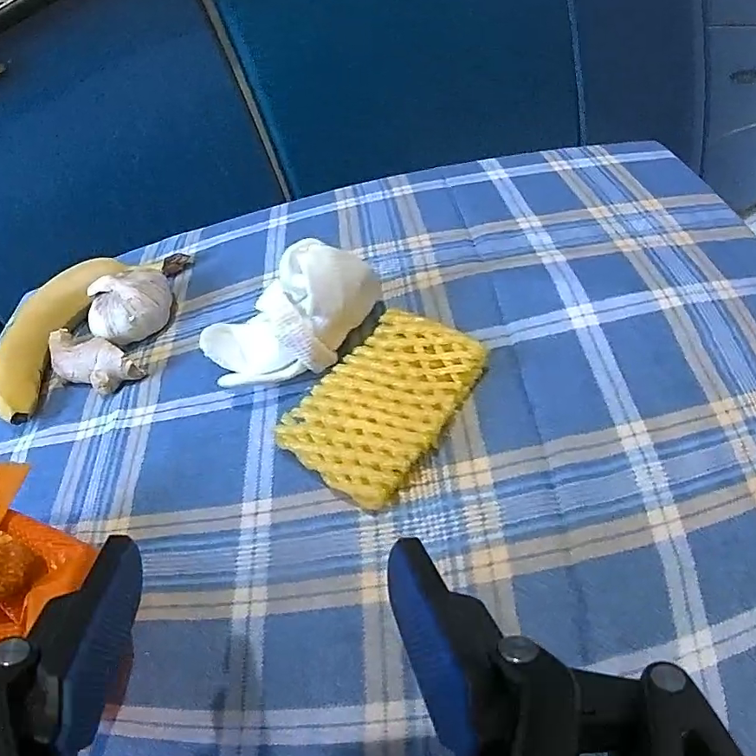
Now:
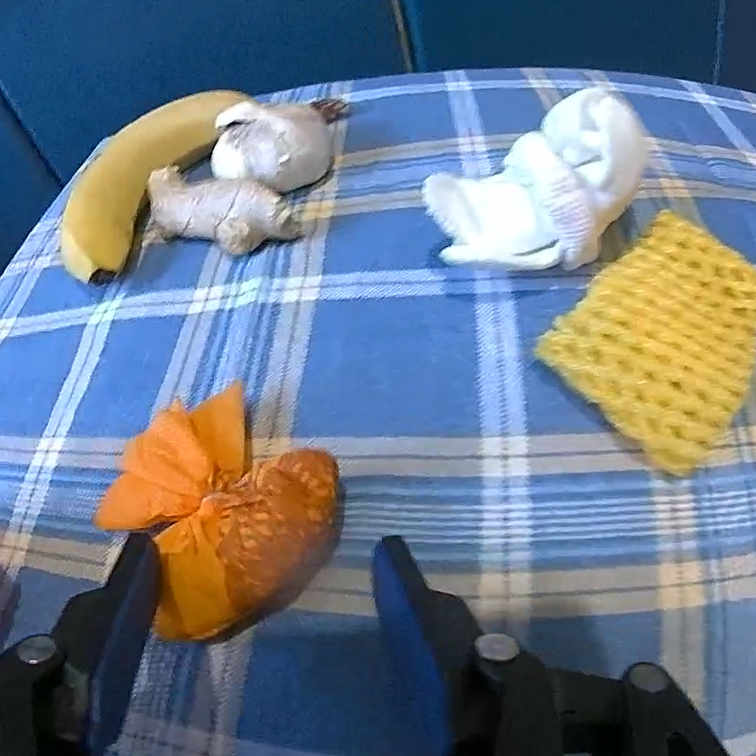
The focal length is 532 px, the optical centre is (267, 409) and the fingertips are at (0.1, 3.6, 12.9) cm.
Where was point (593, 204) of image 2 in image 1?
[314, 326]
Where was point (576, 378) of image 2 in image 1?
[300, 454]
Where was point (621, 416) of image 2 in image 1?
[328, 476]
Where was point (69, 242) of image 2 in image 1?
out of view
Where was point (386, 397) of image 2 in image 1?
[188, 484]
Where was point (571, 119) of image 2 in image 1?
[286, 268]
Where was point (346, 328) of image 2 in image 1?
[168, 441]
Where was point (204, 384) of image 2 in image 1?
[82, 489]
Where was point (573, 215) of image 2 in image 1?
[298, 338]
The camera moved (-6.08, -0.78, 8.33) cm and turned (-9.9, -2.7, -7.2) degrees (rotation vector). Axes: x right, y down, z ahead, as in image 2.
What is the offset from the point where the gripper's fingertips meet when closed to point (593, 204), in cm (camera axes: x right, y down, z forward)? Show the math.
In image 1: (314, 326)
Lens distortion: too large to triangulate
Depth: about 12.8 cm
Right of the camera: about 9.7 cm
Down from the camera: about -6.1 cm
Offset = (right, down, depth) - fingertips = (9.7, -6.1, 12.8) - (0.1, 3.6, 12.9) = (9.6, -9.7, -0.1) cm
Would the fingertips close on that exact spot? no
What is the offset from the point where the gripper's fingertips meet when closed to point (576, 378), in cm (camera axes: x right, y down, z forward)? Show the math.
In image 1: (300, 454)
Lens distortion: too large to triangulate
Depth: about 12.6 cm
Right of the camera: about 8.3 cm
Down from the camera: about -0.9 cm
Offset = (right, down, depth) - fingertips = (8.3, -0.9, 12.6) - (0.1, 3.6, 12.9) = (8.2, -4.5, -0.3) cm
Would the fingertips close on that exact spot? no
